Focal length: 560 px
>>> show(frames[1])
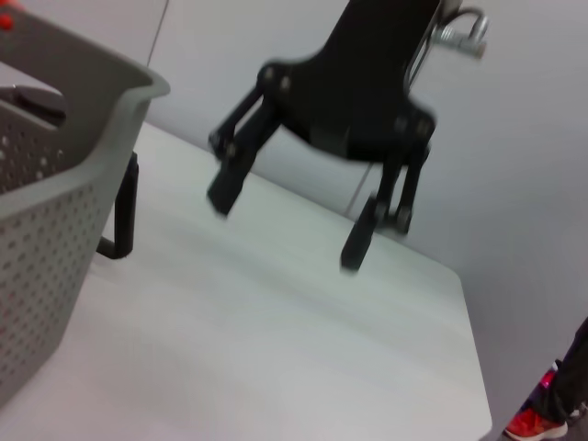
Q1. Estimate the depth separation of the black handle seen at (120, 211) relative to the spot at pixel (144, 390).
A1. 67 millimeters

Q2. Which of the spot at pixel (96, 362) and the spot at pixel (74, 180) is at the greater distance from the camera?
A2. the spot at pixel (96, 362)

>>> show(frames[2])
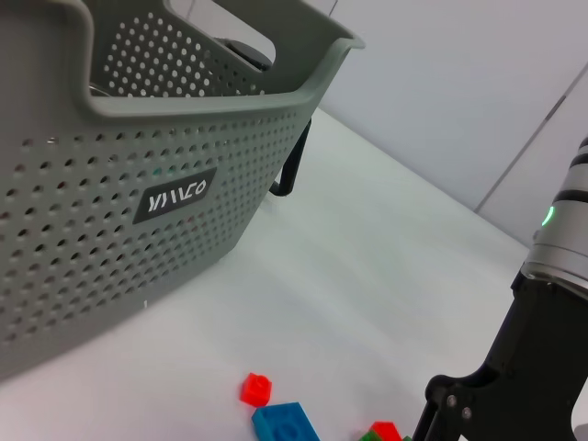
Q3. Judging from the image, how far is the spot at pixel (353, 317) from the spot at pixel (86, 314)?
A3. 242 millimeters

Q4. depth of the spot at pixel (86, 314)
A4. 284 millimeters

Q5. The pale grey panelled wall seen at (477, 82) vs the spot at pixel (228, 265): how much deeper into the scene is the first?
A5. 427 millimeters

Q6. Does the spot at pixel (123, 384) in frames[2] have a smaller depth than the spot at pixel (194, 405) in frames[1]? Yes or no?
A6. yes

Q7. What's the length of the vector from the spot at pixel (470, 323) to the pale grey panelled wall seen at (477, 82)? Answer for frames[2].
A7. 451 millimeters

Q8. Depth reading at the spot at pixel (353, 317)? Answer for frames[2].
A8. 465 millimeters

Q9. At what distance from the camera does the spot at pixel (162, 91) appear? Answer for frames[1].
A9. 303 millimeters

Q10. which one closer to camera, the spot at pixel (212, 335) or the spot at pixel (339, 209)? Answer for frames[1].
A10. the spot at pixel (212, 335)

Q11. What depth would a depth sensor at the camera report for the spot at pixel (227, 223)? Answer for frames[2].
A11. 379 millimeters

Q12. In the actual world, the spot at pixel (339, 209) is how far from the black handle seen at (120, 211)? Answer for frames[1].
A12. 493 millimeters

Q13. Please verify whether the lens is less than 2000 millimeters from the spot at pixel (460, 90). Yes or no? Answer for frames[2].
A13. yes

